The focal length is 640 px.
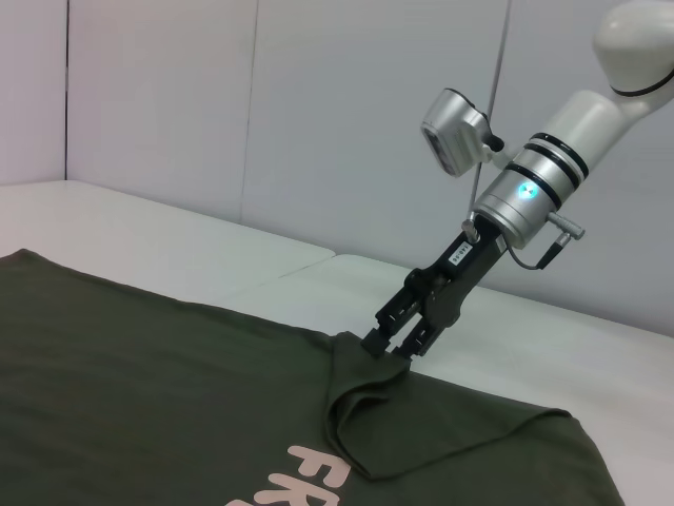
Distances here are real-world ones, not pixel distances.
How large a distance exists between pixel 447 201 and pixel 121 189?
573 mm

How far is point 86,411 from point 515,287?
0.585 metres

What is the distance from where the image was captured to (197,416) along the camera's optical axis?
465mm

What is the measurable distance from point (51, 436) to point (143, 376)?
9.8cm

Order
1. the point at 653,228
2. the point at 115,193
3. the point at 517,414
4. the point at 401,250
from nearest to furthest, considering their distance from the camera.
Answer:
the point at 517,414
the point at 653,228
the point at 401,250
the point at 115,193

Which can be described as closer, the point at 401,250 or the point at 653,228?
the point at 653,228

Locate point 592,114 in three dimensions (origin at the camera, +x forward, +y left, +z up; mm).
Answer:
(527, -213, 116)

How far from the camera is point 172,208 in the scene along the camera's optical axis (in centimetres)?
106.2

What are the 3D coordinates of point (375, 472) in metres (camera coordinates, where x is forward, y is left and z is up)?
(0.426, -0.030, -0.143)

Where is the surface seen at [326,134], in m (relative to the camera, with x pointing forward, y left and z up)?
(0.927, 0.004, 0.177)

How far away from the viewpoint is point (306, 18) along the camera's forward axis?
35.42 inches

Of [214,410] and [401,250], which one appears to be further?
[401,250]

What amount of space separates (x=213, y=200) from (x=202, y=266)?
0.262 m

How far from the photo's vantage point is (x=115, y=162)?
110.4 cm

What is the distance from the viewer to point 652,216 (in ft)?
2.526

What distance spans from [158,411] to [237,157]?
59.9 centimetres

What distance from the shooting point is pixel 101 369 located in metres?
0.511

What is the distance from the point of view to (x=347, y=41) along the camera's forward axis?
88.2cm

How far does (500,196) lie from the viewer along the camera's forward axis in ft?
1.736

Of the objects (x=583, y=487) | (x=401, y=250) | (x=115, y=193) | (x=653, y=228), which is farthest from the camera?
(x=115, y=193)

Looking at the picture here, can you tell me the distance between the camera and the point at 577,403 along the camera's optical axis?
573 millimetres

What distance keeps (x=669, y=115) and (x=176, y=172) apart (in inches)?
28.11

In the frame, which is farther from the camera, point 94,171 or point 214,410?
point 94,171
